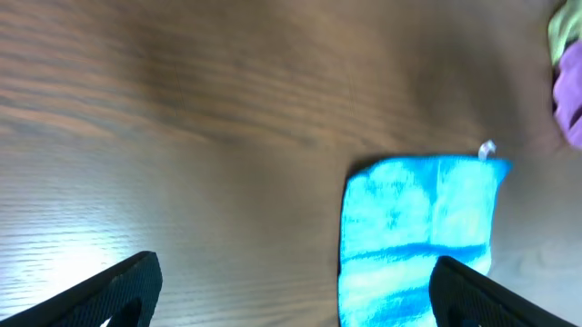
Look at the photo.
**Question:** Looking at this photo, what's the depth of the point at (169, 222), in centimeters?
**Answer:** 24.9 centimeters

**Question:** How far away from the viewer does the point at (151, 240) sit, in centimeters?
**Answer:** 24.4 centimeters

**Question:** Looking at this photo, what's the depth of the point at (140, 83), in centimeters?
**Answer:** 23.0 centimeters

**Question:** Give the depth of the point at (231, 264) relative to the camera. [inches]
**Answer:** 10.9 inches

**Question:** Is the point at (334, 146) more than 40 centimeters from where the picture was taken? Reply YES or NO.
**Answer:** NO

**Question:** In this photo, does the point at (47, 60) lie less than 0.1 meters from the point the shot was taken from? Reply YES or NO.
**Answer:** NO

